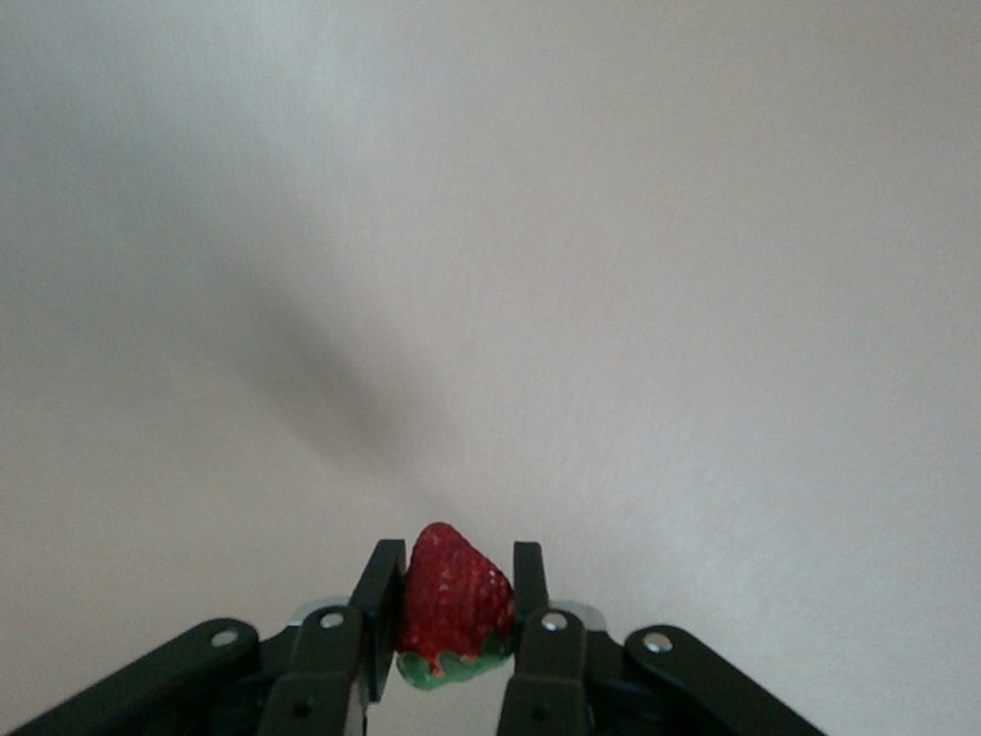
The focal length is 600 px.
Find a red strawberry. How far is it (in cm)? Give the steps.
Pixel: (451, 601)
Opposite edges: (451, 682), (466, 540)
Span in the image = √((466 - 451)² + (682 - 540)²) = 143 px
Real span ≈ 3.1 cm
Depth = focal length × real span / span in the image = 600 × 3.1 / 143 = 13.0 cm
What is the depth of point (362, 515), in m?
0.250
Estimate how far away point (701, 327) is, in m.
0.257
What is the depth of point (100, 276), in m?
0.233
